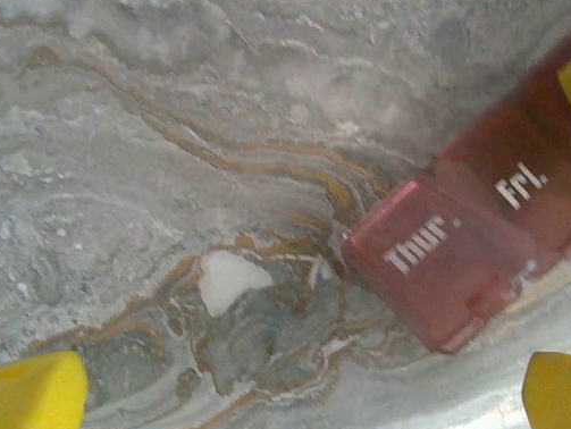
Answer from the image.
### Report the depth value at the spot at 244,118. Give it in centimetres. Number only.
13.5

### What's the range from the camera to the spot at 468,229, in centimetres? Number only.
10.6

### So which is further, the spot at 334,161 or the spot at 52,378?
spot at 334,161

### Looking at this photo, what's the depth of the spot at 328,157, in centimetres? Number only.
13.2

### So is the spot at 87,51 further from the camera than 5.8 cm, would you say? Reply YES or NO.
YES

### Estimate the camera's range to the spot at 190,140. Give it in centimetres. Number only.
13.6

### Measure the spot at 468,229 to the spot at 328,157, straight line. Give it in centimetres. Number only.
4.6

